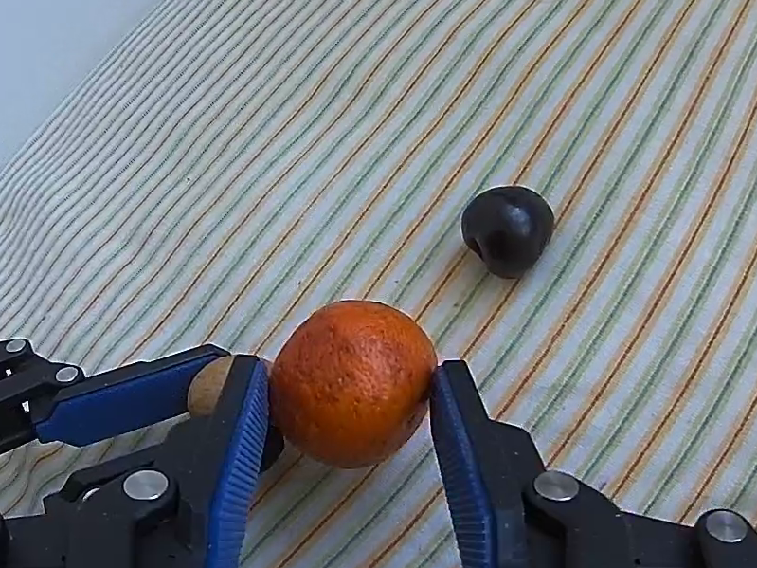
Plotting raw top-origin pixel (x, y) centers on a standard y-up chart, which point sits nearer the chart's top, the plum or the orange at column 354, row 383?
The orange

Would a small pan to the right move the plum closer to the edge of the picture?
No

If the plum were shoved sideways into the orange at column 354, row 383, which side of the plum would take the hit, right or left, as the camera sees it?
Left

If the camera turned away from the cloth at column 672, row 160 by mistake, from which edge of the view would the cloth at column 672, row 160 leave, right or left?
Right

If the items were numbered upward starting from the bottom of the picture, which of the plum or the orange at column 354, row 383 gets the smaller number?
The orange

